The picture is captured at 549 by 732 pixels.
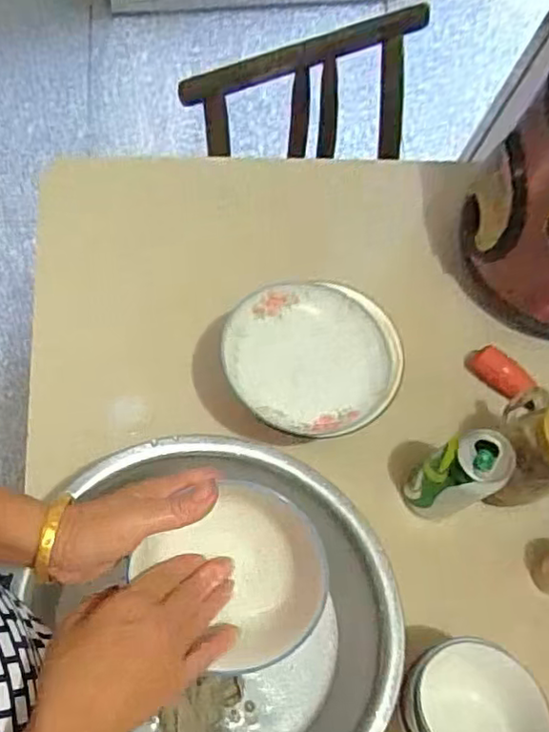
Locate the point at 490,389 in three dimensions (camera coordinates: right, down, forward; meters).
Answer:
(0.246, 0.041, 0.820)

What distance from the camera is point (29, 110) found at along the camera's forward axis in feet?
5.713

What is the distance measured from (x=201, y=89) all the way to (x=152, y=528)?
2.476 ft

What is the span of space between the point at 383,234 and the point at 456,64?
55.13 inches

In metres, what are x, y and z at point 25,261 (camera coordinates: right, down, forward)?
(-0.601, -0.241, 1.512)

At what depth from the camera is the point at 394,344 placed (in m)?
0.703

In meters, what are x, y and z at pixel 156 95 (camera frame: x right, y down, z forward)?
(-0.333, -0.678, 1.845)

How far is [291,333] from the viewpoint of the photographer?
71.3 cm

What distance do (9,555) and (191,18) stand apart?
6.050 feet

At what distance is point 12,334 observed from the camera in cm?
139.5

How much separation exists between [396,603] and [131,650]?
1.029 feet

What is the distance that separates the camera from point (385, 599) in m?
0.552

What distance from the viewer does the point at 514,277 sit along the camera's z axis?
2.698 ft

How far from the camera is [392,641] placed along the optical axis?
1.749ft

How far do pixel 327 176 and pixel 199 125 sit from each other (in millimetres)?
1081

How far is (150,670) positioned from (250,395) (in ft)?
1.242

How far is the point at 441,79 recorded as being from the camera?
208.7cm

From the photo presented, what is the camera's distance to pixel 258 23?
2063mm
